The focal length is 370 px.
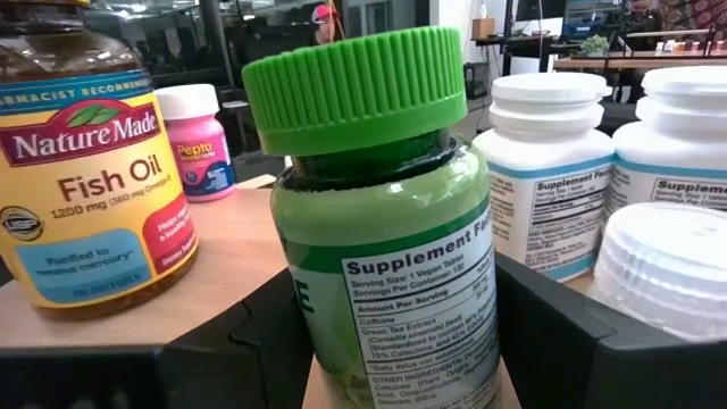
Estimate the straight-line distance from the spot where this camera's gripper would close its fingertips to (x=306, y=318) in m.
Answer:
0.04

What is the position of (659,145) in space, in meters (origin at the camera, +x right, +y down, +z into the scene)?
(0.108, -0.022, 0.137)

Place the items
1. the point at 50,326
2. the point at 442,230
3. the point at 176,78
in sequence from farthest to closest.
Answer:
the point at 176,78 > the point at 50,326 > the point at 442,230

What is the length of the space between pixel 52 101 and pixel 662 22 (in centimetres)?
371.6

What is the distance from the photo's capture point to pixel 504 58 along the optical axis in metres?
3.44

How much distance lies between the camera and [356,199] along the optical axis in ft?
0.21

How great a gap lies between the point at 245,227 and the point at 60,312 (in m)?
0.10

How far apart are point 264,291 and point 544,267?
0.12 m

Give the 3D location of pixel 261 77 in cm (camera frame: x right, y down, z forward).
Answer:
(-1.9, -2.2, 6.5)

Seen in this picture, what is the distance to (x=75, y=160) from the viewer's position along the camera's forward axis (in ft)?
0.43

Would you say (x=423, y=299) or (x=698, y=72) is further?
(x=698, y=72)

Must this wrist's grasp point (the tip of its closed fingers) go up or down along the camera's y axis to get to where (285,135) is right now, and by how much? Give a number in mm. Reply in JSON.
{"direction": "up", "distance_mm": 31}

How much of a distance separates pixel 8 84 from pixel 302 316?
12.4cm

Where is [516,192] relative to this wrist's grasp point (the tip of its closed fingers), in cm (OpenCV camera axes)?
(4.7, -2.3, 3.6)

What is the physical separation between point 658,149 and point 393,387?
13.3cm

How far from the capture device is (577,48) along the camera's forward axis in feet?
8.72

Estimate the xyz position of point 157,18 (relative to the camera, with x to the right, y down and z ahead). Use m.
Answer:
(-1.737, -1.515, 2.975)

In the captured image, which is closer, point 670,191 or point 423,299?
point 423,299

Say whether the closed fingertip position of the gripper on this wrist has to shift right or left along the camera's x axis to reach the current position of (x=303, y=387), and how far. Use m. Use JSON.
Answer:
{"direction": "left", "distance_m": 0.026}

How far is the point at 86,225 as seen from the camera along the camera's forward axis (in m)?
0.14

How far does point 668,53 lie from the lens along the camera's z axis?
2557mm

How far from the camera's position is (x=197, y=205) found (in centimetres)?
26.0

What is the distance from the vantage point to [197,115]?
0.785 feet

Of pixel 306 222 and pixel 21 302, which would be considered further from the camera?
pixel 21 302

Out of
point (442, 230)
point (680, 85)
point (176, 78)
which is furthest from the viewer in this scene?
point (176, 78)

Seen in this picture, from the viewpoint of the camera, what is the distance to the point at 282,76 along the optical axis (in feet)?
0.20

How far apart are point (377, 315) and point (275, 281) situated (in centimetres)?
2.8
